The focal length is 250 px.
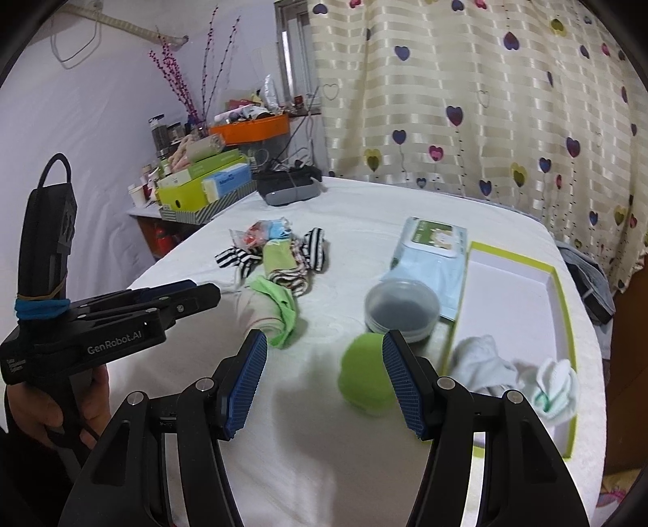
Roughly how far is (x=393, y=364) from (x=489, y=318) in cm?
22.2

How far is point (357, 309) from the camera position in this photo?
0.290 meters

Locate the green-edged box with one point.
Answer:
(567, 316)

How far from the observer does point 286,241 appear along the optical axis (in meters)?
0.367

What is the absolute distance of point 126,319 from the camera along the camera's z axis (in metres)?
0.093

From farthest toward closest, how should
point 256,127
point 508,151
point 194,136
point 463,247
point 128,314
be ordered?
point 194,136, point 256,127, point 508,151, point 463,247, point 128,314

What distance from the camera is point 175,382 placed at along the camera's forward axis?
0.222 m

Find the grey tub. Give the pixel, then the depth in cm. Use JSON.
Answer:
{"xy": [401, 310], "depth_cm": 20.5}

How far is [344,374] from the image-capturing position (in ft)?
0.550

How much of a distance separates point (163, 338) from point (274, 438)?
0.135 metres

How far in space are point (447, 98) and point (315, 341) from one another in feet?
2.419

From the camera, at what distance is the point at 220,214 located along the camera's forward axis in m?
0.609

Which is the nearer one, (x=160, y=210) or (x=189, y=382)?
(x=189, y=382)

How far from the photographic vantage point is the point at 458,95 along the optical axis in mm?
492

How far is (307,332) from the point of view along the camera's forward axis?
270 mm

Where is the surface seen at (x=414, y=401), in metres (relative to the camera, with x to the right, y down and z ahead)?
(0.031, 0.044, 0.072)

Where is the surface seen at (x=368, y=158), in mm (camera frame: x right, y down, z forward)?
(141, -346, 697)

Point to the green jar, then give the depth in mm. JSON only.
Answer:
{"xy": [367, 377], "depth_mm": 161}

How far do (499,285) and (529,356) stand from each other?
117mm

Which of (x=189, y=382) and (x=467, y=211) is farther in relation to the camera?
(x=467, y=211)
